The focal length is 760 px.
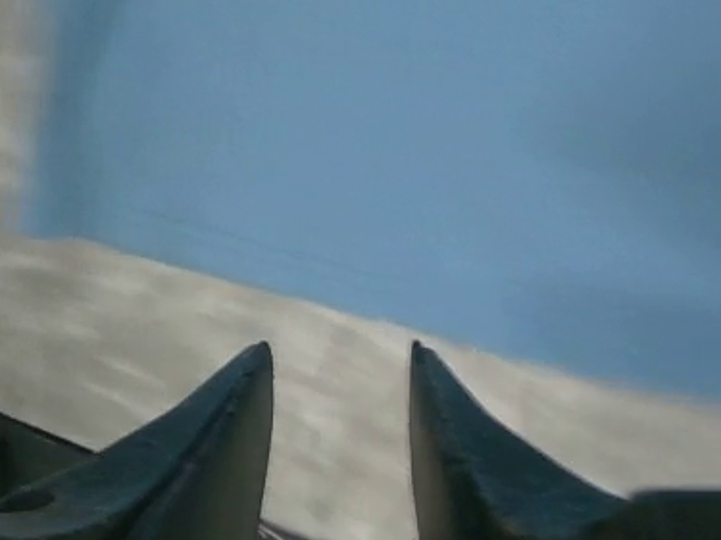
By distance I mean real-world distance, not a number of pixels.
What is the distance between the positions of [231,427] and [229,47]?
7.35 inches

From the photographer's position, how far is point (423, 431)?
0.362 ft

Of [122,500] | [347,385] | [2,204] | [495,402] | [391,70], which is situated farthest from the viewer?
[2,204]

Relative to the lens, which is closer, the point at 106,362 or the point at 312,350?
the point at 312,350

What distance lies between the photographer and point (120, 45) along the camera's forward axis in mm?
280

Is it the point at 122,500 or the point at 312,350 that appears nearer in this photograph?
the point at 122,500

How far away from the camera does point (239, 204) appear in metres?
0.281

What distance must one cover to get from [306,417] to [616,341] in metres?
0.126

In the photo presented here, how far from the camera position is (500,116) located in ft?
0.752

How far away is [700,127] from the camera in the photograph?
207 mm

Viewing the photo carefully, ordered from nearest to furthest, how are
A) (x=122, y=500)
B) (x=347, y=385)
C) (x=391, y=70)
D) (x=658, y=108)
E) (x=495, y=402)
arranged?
(x=122, y=500), (x=658, y=108), (x=391, y=70), (x=495, y=402), (x=347, y=385)

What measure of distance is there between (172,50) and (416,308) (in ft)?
0.416

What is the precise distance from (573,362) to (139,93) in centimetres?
18.4

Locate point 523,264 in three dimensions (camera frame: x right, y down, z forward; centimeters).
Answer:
(5.2, -0.2, 24.1)

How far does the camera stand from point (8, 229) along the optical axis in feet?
1.109

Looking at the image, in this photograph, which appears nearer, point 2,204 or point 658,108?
point 658,108

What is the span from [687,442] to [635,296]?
51 mm

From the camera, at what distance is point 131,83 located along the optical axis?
11.15 inches

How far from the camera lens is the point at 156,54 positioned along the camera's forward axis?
0.274 m

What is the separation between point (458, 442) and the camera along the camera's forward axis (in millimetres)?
94

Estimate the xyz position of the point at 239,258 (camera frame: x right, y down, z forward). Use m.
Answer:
(-0.046, -0.004, 0.289)

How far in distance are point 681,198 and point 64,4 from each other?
0.752 ft

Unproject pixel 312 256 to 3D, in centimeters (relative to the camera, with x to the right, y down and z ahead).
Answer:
(-1.7, -0.5, 27.5)
